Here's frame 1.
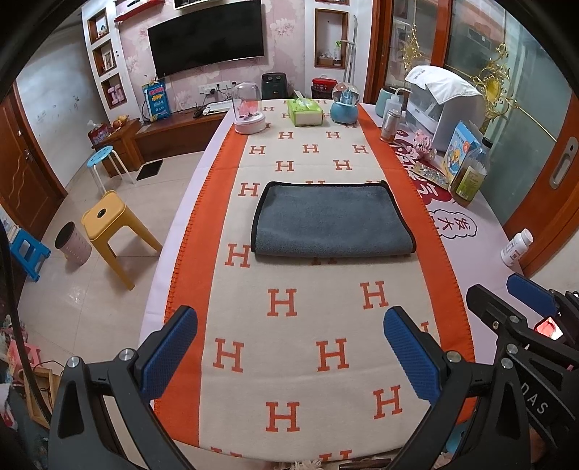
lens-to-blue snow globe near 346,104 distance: 63.0 centimeters
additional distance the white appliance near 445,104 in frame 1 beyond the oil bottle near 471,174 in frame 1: 6.9 centimeters
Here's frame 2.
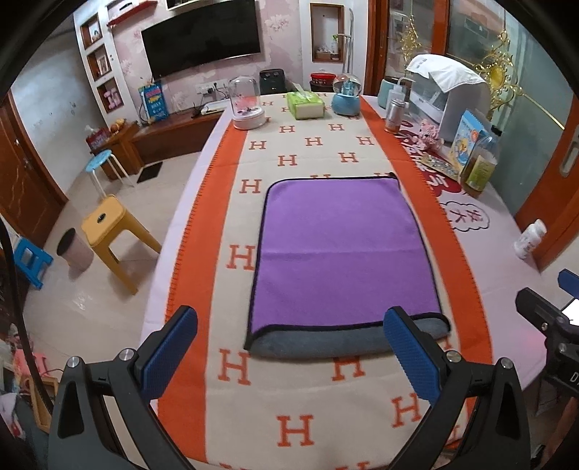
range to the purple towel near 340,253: 34.5 centimeters
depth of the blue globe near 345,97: 59.5 centimeters
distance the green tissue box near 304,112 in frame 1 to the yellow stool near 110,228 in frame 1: 105.5 centimeters
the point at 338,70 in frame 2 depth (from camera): 152.1 centimeters
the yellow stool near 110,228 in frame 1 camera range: 87.7 centimeters
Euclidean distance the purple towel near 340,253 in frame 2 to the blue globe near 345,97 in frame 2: 56.5 centimeters
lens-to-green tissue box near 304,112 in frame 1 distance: 62.6 centimeters
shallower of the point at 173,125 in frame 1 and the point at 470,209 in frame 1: the point at 470,209 in frame 1
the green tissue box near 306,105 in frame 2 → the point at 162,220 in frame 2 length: 132.4 centimeters
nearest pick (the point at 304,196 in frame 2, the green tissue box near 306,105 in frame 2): the point at 304,196 in frame 2
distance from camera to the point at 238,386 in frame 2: 24.2 centimeters
